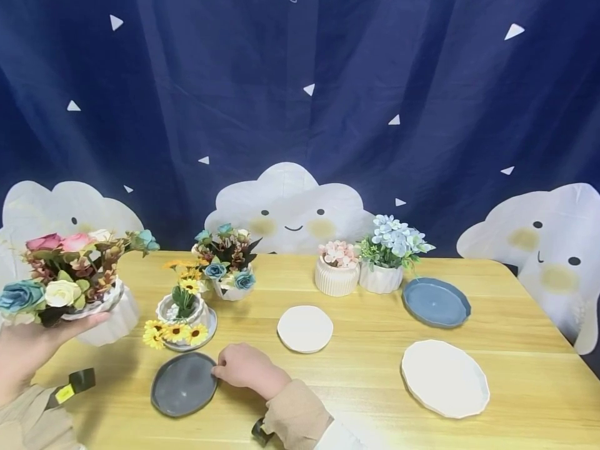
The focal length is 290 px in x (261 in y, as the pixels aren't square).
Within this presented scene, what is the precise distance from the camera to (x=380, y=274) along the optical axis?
2.096 feet

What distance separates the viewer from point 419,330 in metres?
0.593

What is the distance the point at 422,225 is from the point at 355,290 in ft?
0.771

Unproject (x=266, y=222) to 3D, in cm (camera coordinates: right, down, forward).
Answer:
(-8.2, -0.7, 71.9)

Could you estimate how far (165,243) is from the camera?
2.599 ft

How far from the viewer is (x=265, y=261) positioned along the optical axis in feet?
2.443

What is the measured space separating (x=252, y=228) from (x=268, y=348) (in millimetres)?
310

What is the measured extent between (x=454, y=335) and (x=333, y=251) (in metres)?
0.294

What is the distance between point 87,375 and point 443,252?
75.8 centimetres

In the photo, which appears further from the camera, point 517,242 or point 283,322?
point 517,242

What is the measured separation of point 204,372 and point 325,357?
21.5cm

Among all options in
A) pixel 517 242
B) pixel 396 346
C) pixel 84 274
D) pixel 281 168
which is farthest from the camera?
pixel 517 242

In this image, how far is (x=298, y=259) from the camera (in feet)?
2.492

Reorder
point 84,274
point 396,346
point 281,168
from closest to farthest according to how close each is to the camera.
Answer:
point 84,274 < point 396,346 < point 281,168

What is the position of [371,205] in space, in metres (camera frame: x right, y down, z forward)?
(0.166, -0.050, 0.684)

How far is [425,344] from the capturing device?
53.9cm

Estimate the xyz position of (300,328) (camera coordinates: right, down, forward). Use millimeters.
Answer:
(1, 224, 572)

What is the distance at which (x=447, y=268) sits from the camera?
73.4 cm

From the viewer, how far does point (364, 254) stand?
61.5 centimetres

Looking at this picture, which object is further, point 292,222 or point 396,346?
point 292,222

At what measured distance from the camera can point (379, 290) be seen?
2.148 feet

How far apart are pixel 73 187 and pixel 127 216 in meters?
0.134

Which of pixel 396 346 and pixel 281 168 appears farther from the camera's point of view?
pixel 281 168
